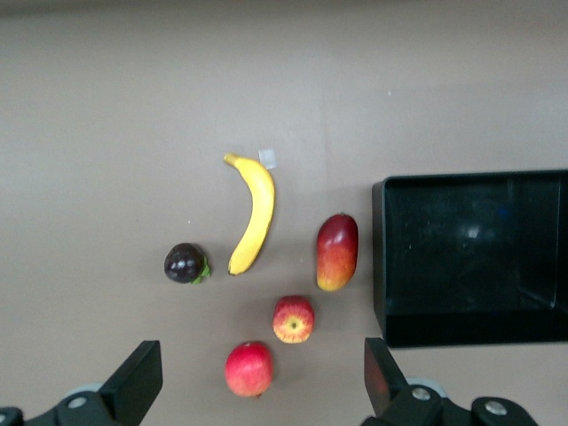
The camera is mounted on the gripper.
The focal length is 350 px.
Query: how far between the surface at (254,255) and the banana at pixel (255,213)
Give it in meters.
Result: 0.066
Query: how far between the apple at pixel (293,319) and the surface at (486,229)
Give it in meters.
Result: 0.344
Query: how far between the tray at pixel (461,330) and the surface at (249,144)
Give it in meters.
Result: 0.429
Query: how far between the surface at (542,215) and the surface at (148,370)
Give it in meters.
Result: 0.627
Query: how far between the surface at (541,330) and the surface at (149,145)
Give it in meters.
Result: 0.654
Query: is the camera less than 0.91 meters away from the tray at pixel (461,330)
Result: yes
